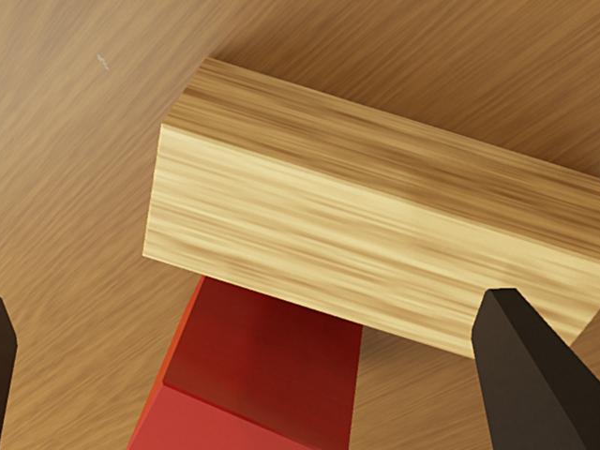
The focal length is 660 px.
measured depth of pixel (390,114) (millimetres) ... 201
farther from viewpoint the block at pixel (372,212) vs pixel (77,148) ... pixel (77,148)
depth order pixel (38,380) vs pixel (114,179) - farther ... pixel (38,380)
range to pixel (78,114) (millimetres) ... 220
